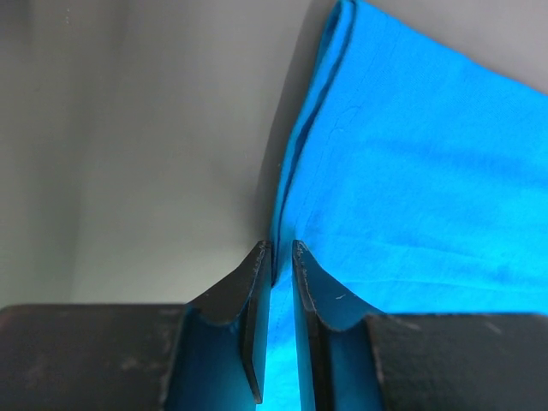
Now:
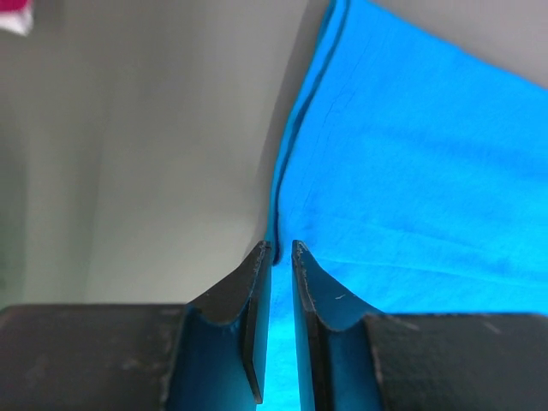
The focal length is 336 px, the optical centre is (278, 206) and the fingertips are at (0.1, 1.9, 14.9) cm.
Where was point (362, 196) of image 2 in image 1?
[367, 212]
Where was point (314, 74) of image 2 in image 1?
[319, 87]
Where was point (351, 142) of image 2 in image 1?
[356, 157]
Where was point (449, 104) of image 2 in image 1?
[454, 114]
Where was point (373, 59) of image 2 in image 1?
[379, 69]
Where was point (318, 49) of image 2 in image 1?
[323, 60]
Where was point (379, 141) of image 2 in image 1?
[384, 155]
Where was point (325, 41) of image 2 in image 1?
[330, 52]
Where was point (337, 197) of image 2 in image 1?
[340, 214]
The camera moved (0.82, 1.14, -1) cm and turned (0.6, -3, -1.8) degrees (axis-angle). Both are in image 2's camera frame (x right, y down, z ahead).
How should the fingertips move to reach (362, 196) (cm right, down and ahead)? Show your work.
In image 1: (367, 212)
Lens distortion: small
With the camera's turn undone = (367, 212) rotated by (-0.6, 3, 1.8) degrees = (386, 219)
Disparity in x = 386 - 362 = 24 px
Pixels from centre = 386 - 278 = 108 px
Depth = (focal length * move right - pixels from centre * move ahead) / disparity = (336 * 0.82 - 108 * (-1)) / 24 = (275.52 - (-108)) / 24 = 383.52 / 24 = 16.0 cm
Right of the camera = (x - centre x) * depth / focal length = (362 - 278) * 16.0 / 336 = 4.0 cm
Down from the camera = (y - centre y) * depth / focal length = (196 - 206) * 16.0 / 336 = -0.5 cm
Offset = (right, down, depth) - fingertips = (4.0, -0.5, 16.0) - (0.1, 1.9, 14.9) = (3.9, -2.4, 1.1) cm
Between the fingers? no
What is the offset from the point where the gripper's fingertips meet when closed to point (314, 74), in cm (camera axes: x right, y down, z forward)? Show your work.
In image 1: (319, 87)
Lens distortion: small
With the camera's turn undone = (319, 87) rotated by (-0.6, 3, 1.8) degrees = (340, 92)
Disparity in x = 340 - 314 = 26 px
Pixels from centre = 340 - 278 = 62 px
Depth = (focal length * move right - pixels from centre * move ahead) / disparity = (336 * 0.82 - 62 * (-1)) / 26 = (275.52 - (-62)) / 26 = 337.52 / 26 = 13.0 cm
Right of the camera = (x - centre x) * depth / focal length = (314 - 278) * 13.0 / 336 = 1.4 cm
Down from the camera = (y - centre y) * depth / focal length = (74 - 206) * 13.0 / 336 = -5.1 cm
Offset = (right, down, depth) - fingertips = (1.4, -5.1, 13.0) - (0.1, 1.9, 14.9) = (1.3, -7.0, -1.9) cm
Between the fingers? no
